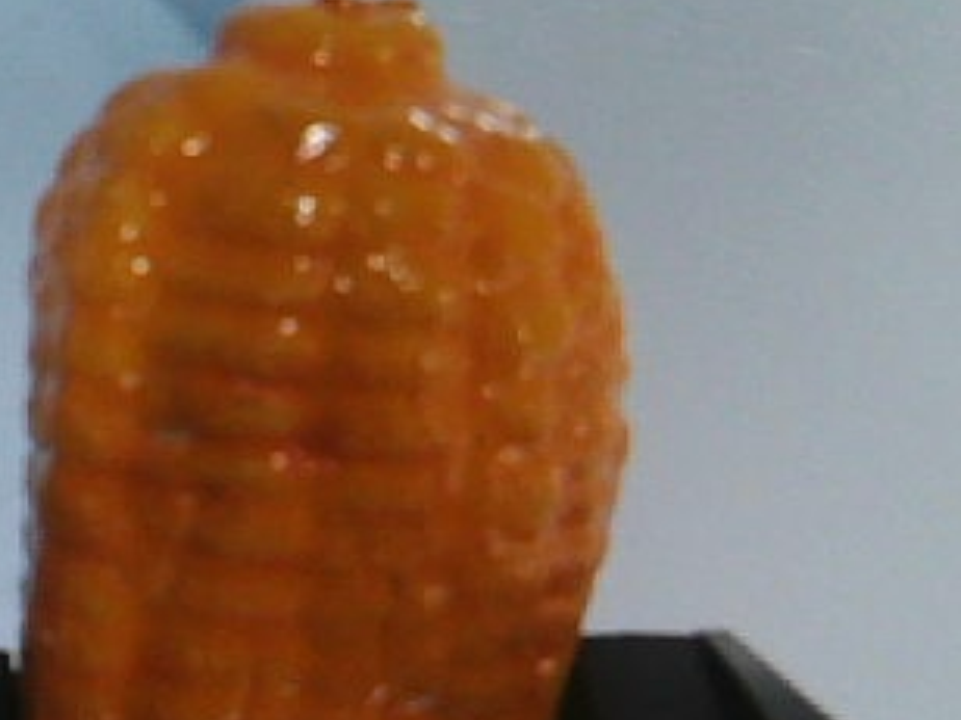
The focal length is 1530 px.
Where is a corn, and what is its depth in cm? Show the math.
Pixel: (332, 434)
Edges: (33, 556), (595, 567)
Size in the image = √((595 − 33)² + (567 − 556)²) = 562 px
Real size ≈ 3.9 cm
Depth = focal length × real size ÷ size in the image = 1530 × 3.9 ÷ 562 = 10.6 cm
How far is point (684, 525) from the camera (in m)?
0.26
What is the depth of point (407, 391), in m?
0.10
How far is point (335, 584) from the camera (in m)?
0.10
